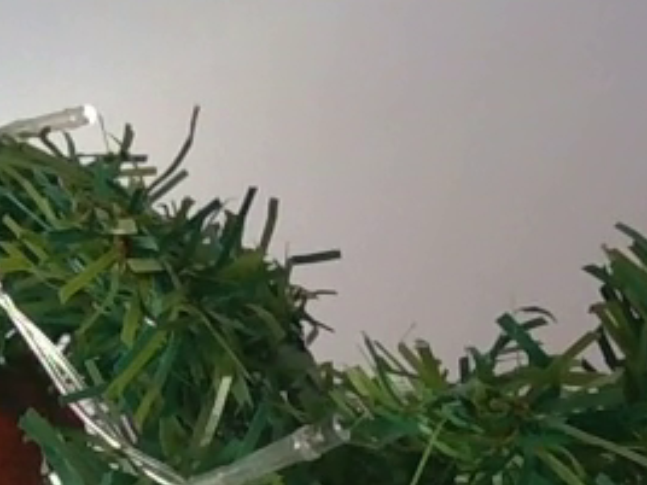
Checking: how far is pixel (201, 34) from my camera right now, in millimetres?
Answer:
It's 752 millimetres away.
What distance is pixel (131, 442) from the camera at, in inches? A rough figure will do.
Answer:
I'd say 6 inches.
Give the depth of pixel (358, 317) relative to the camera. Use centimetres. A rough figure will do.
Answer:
74 centimetres or so.
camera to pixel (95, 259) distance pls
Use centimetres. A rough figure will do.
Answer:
Close to 14 centimetres.
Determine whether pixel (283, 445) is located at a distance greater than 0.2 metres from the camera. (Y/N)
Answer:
N
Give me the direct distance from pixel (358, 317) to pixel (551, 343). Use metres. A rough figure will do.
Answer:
Looks like 0.15 metres.
